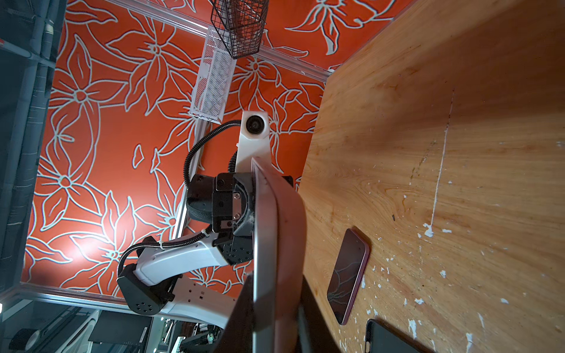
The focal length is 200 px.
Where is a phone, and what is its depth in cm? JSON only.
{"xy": [348, 270], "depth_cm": 36.0}
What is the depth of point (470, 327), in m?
0.183
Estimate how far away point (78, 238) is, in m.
0.741
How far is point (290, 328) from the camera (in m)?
0.072
